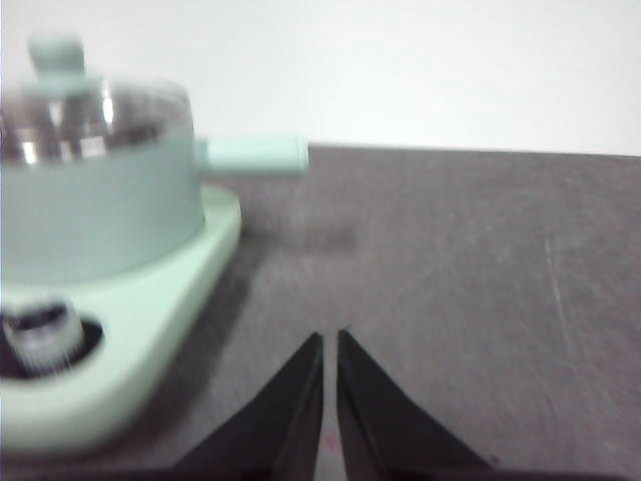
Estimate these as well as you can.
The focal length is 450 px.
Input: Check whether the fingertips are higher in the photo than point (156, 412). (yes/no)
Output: Yes.
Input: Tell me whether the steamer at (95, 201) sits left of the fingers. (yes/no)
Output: yes
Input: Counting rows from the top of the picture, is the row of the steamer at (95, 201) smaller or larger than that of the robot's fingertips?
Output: The row number is smaller for the steamer at (95, 201).
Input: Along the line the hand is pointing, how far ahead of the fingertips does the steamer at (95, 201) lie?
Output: Something like 15.1 centimeters.
